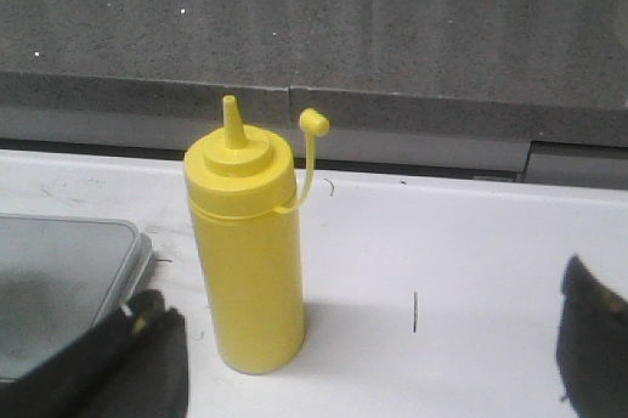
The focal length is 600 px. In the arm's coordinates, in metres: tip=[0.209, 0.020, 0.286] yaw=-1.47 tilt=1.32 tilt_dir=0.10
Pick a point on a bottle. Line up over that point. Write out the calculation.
Bottle: pixel (253, 265)
Going straight down, the gripper lands: below the image
Offset right in the image: about -0.065 m
Offset up in the image: about 0.169 m
Image right, in the arm's axes = (cos(yaw), sin(yaw)) = (cos(-1.47), sin(-1.47)) = (0.101, -0.995)
Image up, in the arm's axes = (-sin(yaw), cos(yaw)) = (0.995, 0.101)
Move = offset right * image right + offset up * image up = -0.065 * (0.101, -0.995) + 0.169 * (0.995, 0.101) = (0.162, 0.082) m
Target = tip + move = (0.209, 0.020) + (0.162, 0.082) = (0.371, 0.102) m
Length of the move = sqrt(0.162^2 + 0.082^2) = 0.182 m
Lined up before moving (within 0.02 m)? 0.182 >= 0.02, so no
